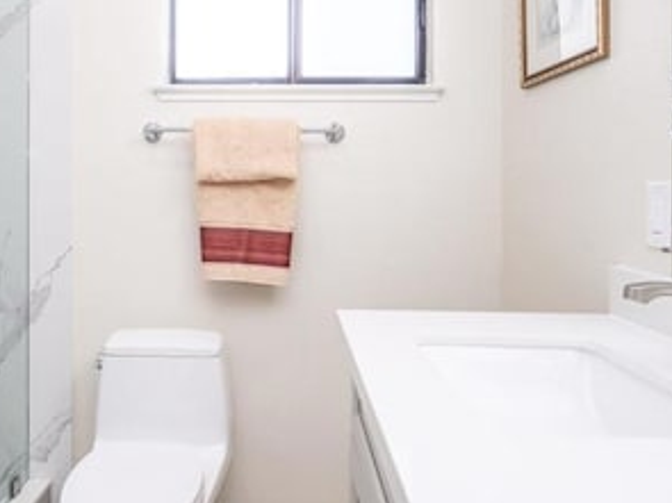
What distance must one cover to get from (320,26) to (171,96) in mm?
560

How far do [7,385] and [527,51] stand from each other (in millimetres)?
1822

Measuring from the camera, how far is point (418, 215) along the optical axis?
1860 millimetres

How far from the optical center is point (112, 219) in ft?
5.73

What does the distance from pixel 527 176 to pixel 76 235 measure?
137 cm

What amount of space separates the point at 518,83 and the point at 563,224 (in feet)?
1.54

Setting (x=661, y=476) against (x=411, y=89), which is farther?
(x=411, y=89)

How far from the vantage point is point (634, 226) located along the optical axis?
124 centimetres

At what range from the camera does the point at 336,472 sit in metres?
1.93

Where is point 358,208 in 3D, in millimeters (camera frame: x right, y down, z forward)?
(54, -148, 1837)

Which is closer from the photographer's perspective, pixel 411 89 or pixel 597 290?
pixel 597 290

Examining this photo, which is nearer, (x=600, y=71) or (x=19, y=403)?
(x=600, y=71)

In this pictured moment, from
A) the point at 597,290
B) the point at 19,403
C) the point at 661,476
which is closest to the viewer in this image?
the point at 661,476

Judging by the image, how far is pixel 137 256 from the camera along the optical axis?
1767 millimetres

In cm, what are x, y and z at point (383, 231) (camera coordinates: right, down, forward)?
(13, -8, 186)

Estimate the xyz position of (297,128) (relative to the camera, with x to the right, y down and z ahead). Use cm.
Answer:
(-13, -37, 168)

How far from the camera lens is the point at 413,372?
0.85m

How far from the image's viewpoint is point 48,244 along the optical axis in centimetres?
173

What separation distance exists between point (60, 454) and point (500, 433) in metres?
1.64

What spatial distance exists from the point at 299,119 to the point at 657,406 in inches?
47.7

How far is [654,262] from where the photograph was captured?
1196 mm

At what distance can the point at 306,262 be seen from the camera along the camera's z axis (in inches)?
72.6

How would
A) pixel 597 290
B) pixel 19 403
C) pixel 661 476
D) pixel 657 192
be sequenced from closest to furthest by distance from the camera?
pixel 661 476, pixel 657 192, pixel 597 290, pixel 19 403
